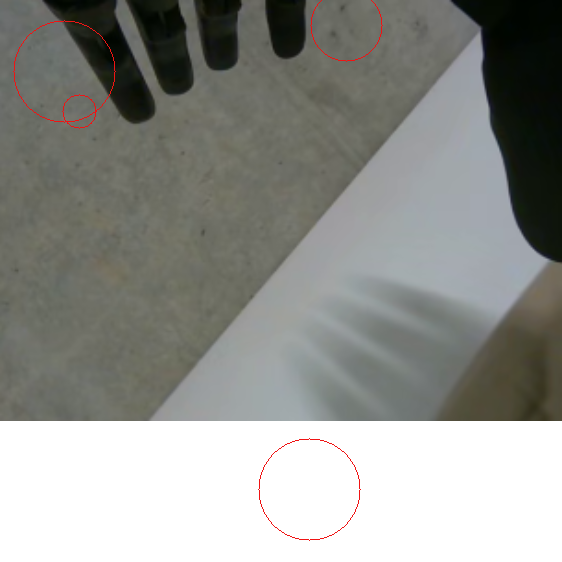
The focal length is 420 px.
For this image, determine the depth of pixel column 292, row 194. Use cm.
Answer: 54.0 cm
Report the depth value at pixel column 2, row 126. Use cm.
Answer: 45.0 cm
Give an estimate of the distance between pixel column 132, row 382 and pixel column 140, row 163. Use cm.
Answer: 25.2 cm
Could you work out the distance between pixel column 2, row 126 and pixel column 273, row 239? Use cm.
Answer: 32.0 cm
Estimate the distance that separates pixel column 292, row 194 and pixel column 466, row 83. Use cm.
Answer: 25.1 cm
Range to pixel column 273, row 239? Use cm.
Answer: 53.2 cm
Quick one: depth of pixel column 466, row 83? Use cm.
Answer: 49.4 cm
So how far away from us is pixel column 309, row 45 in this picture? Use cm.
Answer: 54.7 cm
